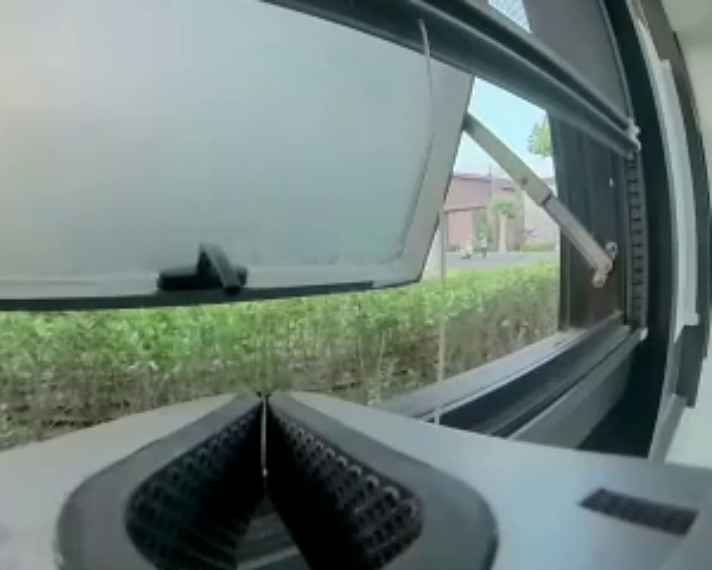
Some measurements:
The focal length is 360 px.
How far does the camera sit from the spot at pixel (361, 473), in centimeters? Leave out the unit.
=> 7.7
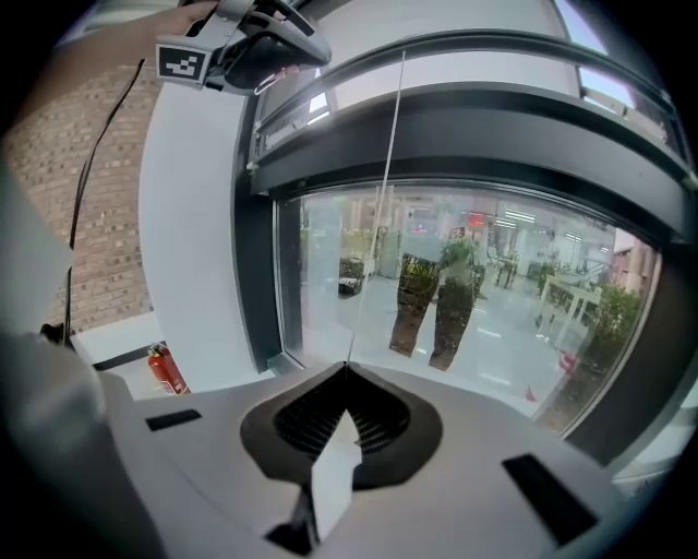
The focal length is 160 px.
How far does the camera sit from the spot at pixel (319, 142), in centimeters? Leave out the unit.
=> 23.3
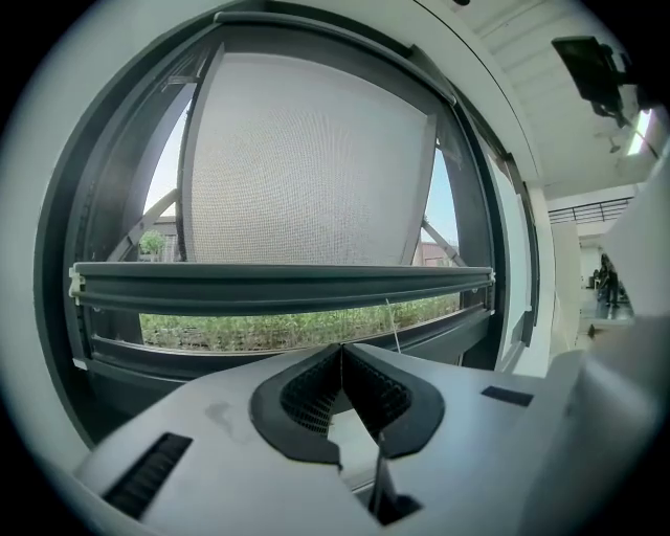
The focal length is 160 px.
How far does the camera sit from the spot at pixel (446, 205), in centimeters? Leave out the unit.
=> 49.8
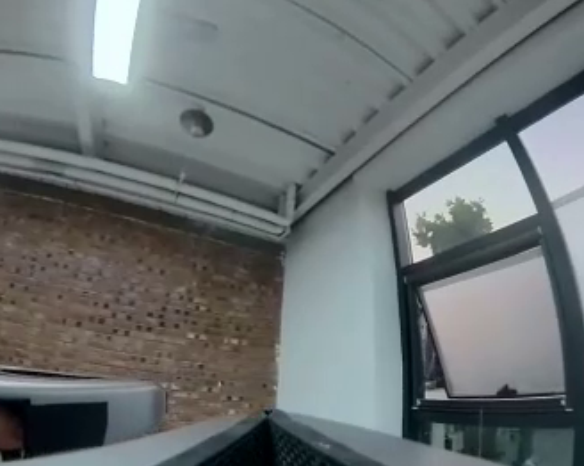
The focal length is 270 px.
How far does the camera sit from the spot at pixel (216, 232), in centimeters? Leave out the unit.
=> 248.1
